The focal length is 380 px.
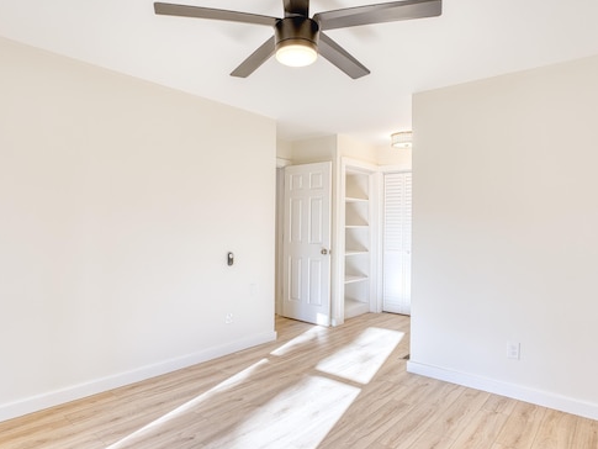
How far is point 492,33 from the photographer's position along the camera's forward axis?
2.31 metres

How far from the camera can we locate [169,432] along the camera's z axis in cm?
232

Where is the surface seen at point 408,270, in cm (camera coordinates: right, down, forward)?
(153, 65, 536)

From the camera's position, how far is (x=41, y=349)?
99.4 inches

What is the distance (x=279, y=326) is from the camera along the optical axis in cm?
476

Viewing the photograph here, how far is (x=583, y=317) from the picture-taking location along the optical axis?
263cm

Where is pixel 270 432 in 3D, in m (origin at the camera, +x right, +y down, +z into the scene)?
(-0.18, 1.27, 2.33)

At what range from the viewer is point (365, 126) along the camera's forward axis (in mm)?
4441

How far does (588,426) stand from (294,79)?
3.16 m

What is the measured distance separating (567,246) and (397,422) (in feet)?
5.55

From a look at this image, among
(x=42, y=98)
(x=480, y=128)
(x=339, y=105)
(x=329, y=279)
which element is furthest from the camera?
(x=329, y=279)

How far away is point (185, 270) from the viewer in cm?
339

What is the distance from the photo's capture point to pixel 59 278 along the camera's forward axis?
2.61m

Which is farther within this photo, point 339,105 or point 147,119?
point 339,105

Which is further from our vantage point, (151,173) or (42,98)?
(151,173)

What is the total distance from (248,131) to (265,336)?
219 cm

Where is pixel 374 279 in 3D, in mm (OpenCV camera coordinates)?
(1094, 801, 5579)

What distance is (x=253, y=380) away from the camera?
10.1 ft

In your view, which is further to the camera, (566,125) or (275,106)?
(275,106)

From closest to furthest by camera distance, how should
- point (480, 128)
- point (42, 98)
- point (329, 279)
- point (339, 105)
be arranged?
point (42, 98)
point (480, 128)
point (339, 105)
point (329, 279)

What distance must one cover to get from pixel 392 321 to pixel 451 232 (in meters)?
2.26

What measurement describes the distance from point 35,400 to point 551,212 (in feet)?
12.4

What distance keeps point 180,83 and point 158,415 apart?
2532 millimetres
